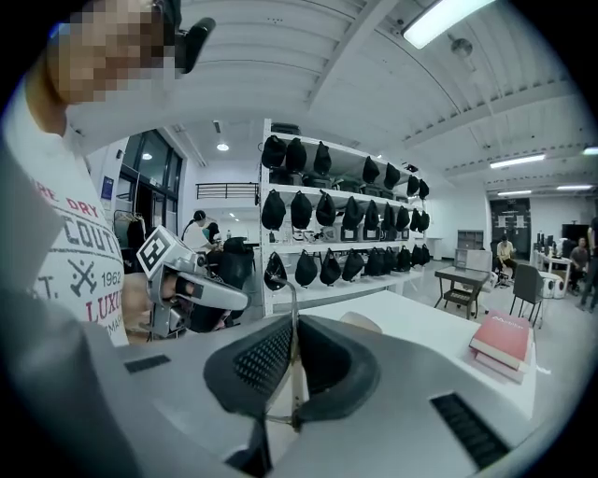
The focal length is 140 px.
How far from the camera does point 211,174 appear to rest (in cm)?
531.5

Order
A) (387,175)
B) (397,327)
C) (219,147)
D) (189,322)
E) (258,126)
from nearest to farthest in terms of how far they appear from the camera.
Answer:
(189,322), (397,327), (387,175), (258,126), (219,147)

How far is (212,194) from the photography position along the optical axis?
17.746 ft

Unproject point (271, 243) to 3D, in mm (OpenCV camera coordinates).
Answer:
(-189, 4, 937)

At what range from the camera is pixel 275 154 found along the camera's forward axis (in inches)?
32.74

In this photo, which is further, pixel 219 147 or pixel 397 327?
pixel 219 147

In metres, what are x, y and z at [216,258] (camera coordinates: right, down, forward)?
(-1.125, 0.209, 1.745)

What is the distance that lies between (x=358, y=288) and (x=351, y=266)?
28.0 centimetres

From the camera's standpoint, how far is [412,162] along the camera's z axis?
2.235 m

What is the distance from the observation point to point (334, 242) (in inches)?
48.96

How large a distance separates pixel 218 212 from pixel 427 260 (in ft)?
22.192

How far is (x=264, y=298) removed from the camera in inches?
35.81

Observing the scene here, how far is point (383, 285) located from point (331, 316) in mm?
995

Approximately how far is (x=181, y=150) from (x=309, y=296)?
670.3cm

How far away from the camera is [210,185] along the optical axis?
5.321 meters

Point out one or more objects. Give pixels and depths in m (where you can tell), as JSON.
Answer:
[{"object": "thin temple", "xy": [292, 308]}, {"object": "case", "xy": [364, 324], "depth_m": 0.398}]

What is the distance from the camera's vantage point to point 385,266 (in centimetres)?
115.2

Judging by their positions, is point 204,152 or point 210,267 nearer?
point 210,267
